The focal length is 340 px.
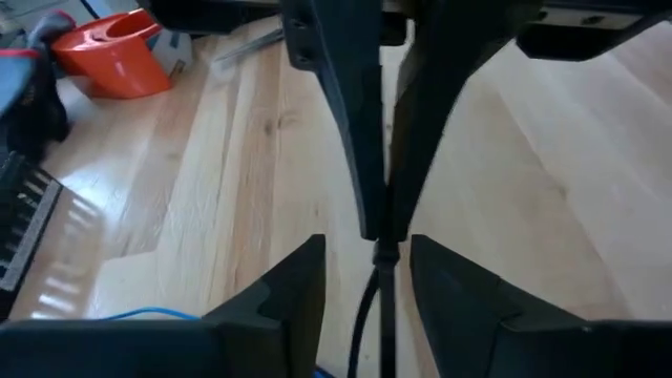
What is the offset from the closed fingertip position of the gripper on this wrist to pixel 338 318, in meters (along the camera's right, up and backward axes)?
(-0.010, -0.047, -0.069)

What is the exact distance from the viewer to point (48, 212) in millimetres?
288

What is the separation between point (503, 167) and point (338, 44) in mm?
161

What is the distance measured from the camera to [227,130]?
0.305 m

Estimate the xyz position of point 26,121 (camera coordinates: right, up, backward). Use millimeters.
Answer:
(-324, 73, -350)

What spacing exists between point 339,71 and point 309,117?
20.1 centimetres

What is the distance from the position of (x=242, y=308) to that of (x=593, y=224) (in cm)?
19.0

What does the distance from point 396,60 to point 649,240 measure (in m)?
0.233

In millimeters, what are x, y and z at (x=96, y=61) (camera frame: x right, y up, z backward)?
(-258, 139, -359)

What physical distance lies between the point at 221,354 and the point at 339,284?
0.159 metres

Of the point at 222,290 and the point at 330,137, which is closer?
the point at 222,290

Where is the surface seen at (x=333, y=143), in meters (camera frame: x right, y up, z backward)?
(-0.004, 0.037, -0.261)

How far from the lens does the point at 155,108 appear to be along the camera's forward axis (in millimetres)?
360

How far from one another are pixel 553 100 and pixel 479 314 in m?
0.226

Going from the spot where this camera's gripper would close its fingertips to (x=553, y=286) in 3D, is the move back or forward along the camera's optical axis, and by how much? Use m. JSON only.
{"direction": "forward", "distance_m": 0.053}

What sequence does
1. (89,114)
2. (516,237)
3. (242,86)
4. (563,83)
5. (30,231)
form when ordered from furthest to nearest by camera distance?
(89,114)
(242,86)
(30,231)
(563,83)
(516,237)

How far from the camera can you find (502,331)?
0.192 ft

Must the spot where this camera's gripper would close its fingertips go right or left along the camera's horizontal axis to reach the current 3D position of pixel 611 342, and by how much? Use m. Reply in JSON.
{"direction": "right", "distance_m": 0.021}

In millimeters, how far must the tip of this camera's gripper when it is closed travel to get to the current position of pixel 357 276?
85

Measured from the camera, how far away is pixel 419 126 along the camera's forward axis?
9.3cm

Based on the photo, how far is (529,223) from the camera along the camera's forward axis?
185 mm

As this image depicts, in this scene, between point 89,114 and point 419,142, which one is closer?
point 419,142

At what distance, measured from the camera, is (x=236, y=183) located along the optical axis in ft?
0.855

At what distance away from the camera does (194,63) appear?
401mm

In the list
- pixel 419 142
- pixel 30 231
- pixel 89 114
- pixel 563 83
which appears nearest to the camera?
pixel 419 142

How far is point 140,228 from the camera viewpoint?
255mm

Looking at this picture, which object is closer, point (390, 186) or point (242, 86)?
point (390, 186)
